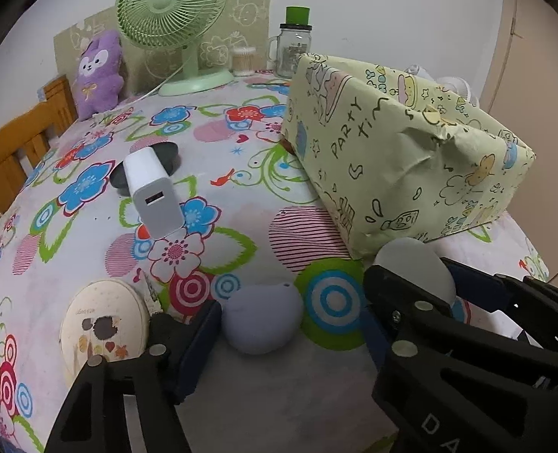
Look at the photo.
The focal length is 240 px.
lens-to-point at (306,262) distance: 0.144 m.
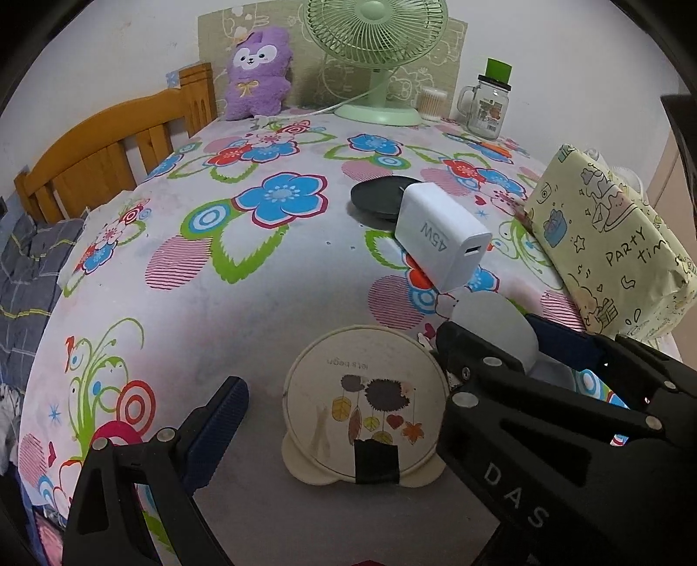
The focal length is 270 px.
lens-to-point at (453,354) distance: 0.101 m.
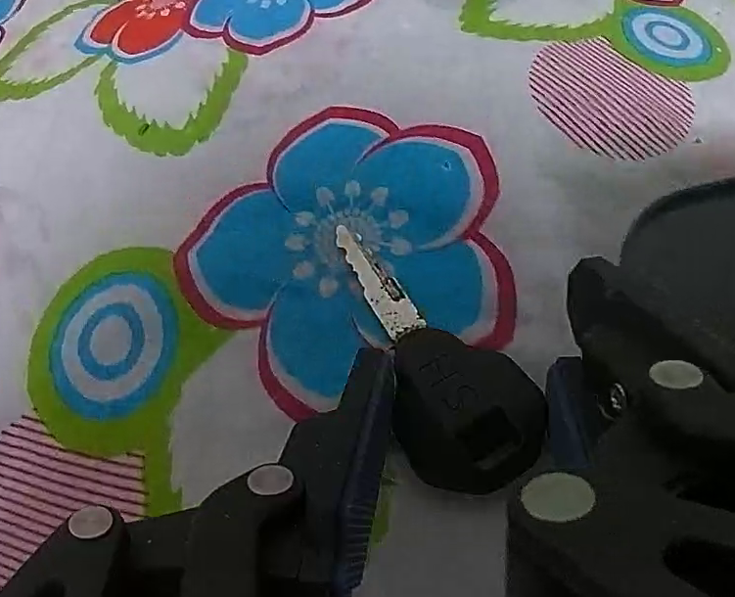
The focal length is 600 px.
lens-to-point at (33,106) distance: 0.194 m.
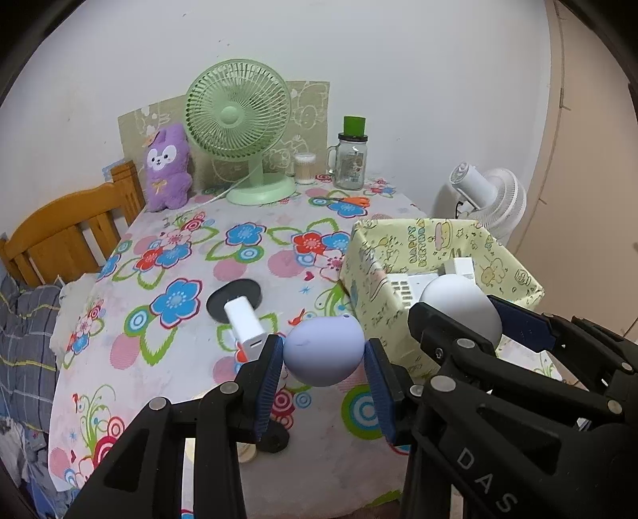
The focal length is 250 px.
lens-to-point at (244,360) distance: 0.247 m.
